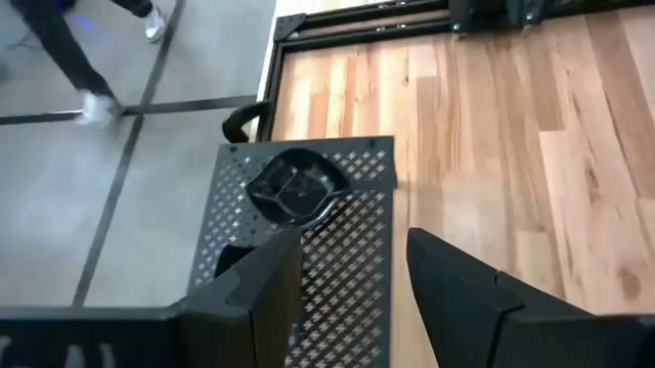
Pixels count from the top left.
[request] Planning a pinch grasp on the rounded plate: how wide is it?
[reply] I'd put it at 85mm.
